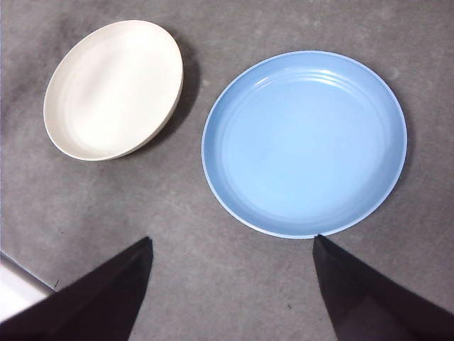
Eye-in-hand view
[INFO] fingertip closer (the blue plate at [304, 141] or the white plate at [114, 88]): blue plate
